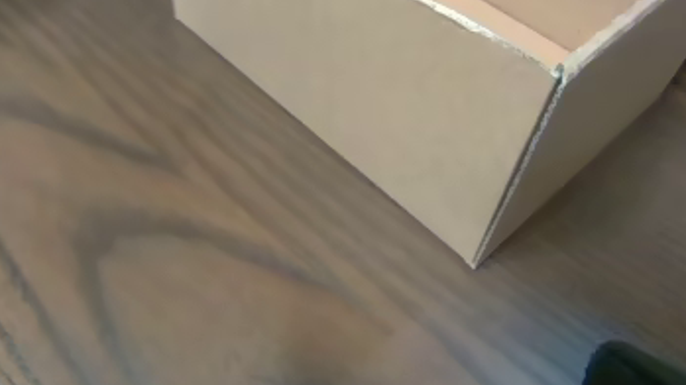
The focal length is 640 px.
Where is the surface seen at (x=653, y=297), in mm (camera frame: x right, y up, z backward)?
(111, -37, -244)

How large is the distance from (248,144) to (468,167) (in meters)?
0.101

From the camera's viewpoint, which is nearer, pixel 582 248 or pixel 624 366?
pixel 624 366

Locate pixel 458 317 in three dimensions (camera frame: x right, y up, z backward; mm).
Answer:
(40, -44, -233)

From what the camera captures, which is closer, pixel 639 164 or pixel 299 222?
pixel 299 222

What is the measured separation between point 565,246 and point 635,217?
0.113 ft

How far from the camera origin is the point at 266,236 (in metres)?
0.245

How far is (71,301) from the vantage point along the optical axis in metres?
0.223

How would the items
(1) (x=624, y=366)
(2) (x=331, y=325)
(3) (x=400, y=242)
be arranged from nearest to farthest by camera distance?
1. (1) (x=624, y=366)
2. (2) (x=331, y=325)
3. (3) (x=400, y=242)

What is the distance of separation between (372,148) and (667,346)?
0.122m

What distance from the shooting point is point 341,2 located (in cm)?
21.0

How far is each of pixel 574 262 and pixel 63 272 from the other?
19.1 cm

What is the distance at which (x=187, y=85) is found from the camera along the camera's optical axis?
0.288 meters

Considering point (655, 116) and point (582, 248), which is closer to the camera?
point (582, 248)

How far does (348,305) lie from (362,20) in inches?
3.91

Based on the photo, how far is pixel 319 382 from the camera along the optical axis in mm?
215

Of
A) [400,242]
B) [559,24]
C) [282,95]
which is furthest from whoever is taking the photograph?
[559,24]

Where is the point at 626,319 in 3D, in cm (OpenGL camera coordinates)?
(9.8, -4.4, -23.7)

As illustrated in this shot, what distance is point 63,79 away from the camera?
0.936 ft

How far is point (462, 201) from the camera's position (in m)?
0.225

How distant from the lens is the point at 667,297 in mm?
244

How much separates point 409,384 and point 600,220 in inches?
4.10

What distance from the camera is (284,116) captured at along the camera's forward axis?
282mm
